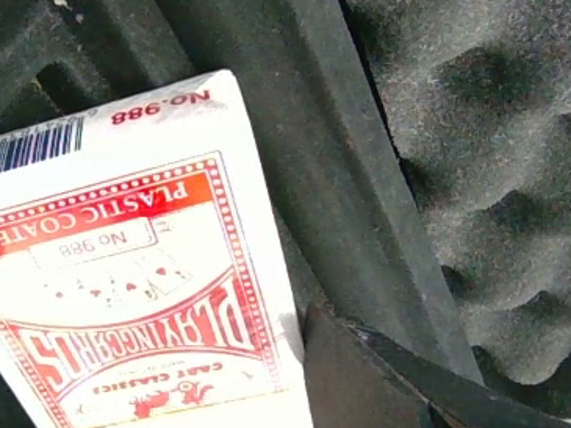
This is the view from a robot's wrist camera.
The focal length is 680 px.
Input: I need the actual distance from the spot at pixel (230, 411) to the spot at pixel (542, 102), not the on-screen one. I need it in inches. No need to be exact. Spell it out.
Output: Four inches.
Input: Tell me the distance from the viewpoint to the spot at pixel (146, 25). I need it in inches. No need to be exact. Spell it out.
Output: Five inches.
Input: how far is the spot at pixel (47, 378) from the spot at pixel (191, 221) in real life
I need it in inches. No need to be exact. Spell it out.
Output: Two inches.
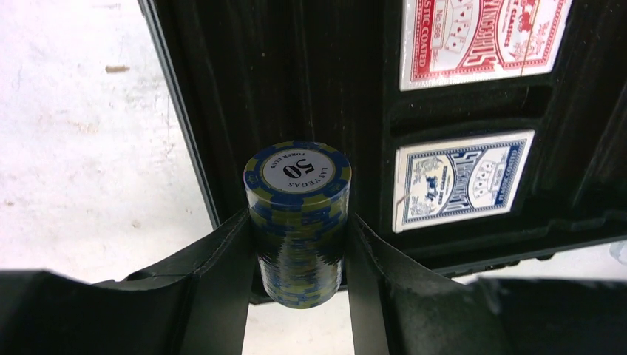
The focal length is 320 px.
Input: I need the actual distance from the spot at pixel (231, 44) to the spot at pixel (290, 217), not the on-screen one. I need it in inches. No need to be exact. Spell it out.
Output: Four inches.
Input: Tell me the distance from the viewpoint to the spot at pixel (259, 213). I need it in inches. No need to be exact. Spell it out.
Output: Five inches.
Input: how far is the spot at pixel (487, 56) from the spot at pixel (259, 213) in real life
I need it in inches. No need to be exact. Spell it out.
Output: Six inches.
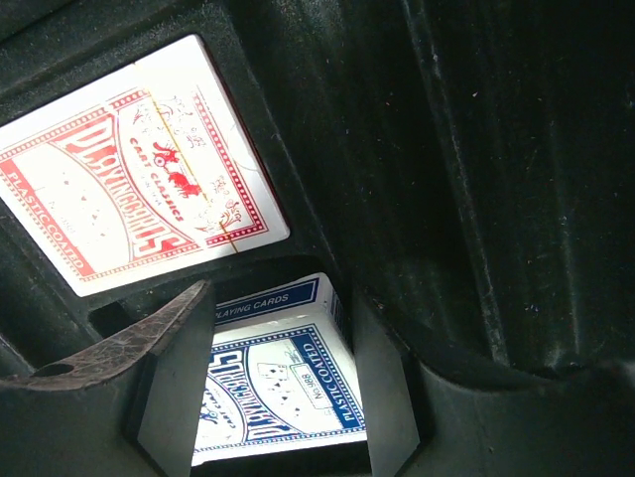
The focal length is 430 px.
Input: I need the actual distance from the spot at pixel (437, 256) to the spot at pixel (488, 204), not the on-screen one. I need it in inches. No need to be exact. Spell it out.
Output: One inch.
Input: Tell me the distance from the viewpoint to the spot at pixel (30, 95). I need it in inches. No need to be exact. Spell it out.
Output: Five inches.
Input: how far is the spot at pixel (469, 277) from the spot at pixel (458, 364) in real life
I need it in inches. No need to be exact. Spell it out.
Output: Three inches.
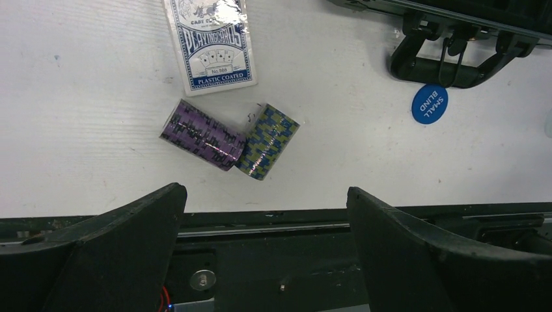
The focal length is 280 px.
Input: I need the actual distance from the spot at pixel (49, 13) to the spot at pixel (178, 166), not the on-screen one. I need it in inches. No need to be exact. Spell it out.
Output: Six inches.
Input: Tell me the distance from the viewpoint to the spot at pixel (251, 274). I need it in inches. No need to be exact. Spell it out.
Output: Fourteen inches.
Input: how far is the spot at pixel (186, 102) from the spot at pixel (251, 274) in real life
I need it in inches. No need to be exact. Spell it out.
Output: Nine inches.
